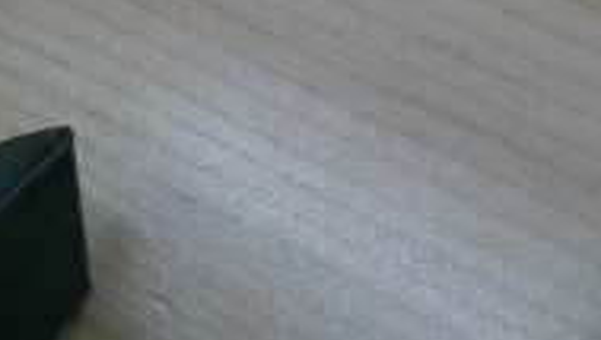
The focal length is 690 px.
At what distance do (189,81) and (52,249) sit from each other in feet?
0.13

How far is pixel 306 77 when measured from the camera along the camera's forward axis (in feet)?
0.36

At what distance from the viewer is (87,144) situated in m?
0.11

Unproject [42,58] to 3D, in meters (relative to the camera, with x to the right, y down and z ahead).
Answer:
(-0.042, -0.019, 0.115)

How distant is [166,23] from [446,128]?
4.9cm

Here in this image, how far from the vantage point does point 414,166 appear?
0.342 feet

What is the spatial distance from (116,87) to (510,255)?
6.6cm

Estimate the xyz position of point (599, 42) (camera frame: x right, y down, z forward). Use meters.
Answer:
(0.049, -0.021, 0.109)

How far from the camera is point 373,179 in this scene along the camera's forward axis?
104 mm

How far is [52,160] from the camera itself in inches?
3.12

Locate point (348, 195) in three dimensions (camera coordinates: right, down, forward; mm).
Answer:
(7, 4, 103)

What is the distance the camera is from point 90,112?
111 mm

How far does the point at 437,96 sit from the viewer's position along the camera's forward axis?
4.25 inches

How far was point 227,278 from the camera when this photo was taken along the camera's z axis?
100 millimetres

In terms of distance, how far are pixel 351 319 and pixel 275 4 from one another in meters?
0.05

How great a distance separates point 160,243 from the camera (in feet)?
0.34

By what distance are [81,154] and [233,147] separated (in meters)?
0.02

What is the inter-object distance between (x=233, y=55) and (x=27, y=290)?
0.05 meters
